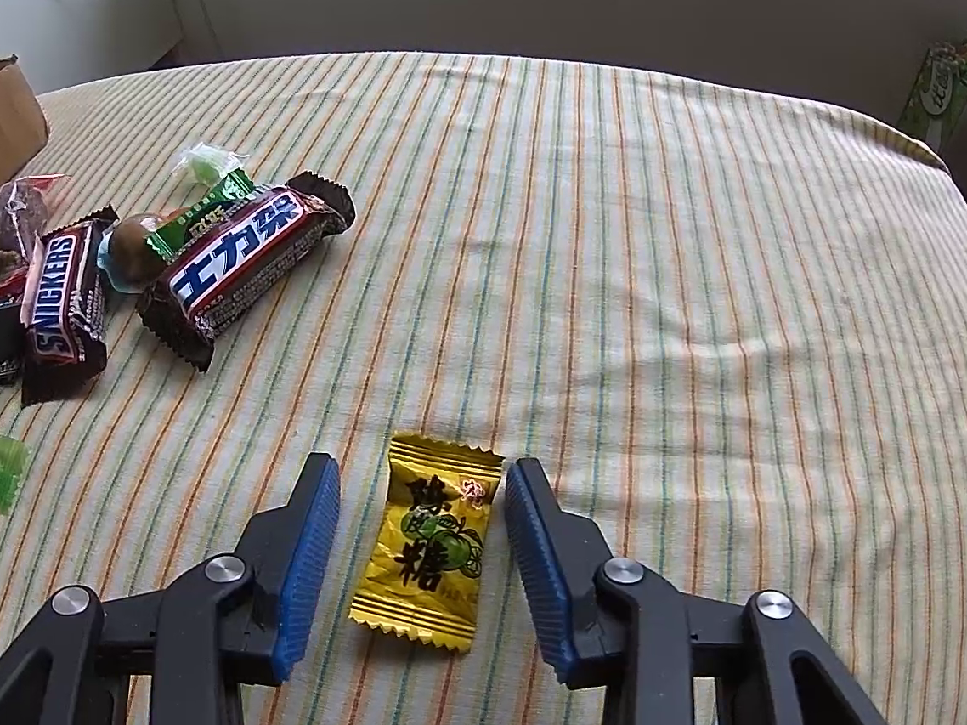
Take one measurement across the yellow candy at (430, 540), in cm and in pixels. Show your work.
Physical span ≈ 2.4 cm
Opposite edges: (379, 528), (483, 553)
Span in pixels = √((483 − 379)² + (553 − 528)²) = 107 px
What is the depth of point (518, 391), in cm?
14.1
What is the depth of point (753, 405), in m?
0.130
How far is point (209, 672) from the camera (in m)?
0.053
